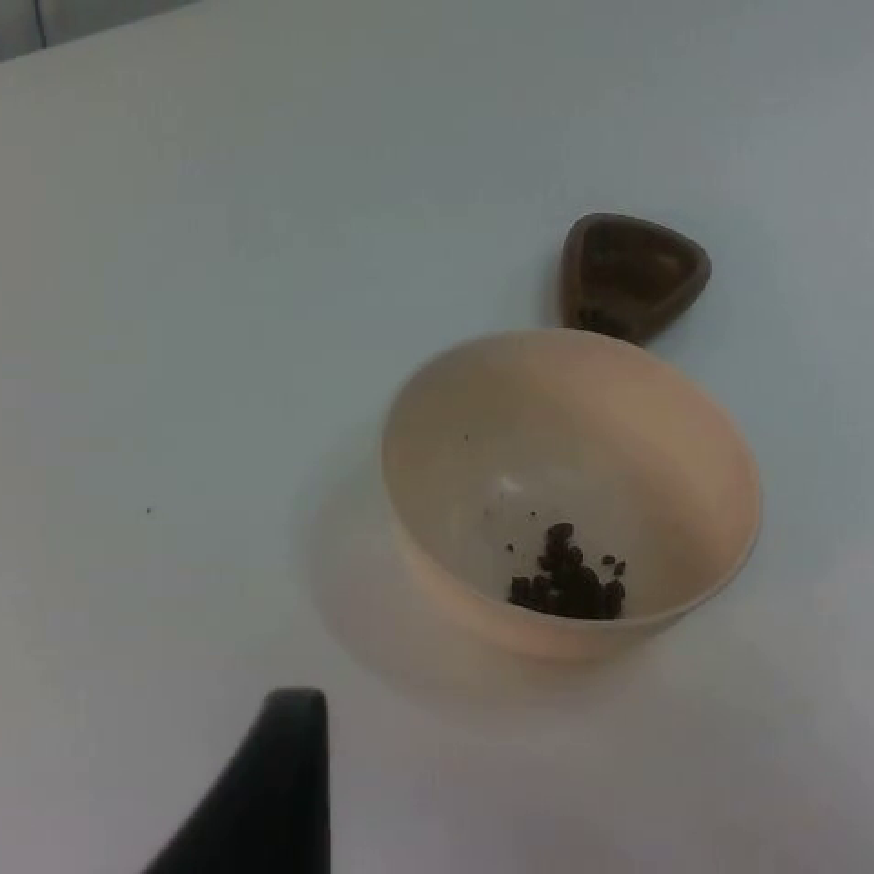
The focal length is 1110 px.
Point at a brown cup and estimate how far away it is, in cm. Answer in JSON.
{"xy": [638, 274], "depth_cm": 58.3}
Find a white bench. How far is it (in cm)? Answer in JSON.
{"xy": [97, 328], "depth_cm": 55.6}
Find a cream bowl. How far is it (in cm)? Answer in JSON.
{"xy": [572, 483], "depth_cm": 49.9}
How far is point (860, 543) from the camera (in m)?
0.491
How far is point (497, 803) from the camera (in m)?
0.406
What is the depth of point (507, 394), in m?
0.479
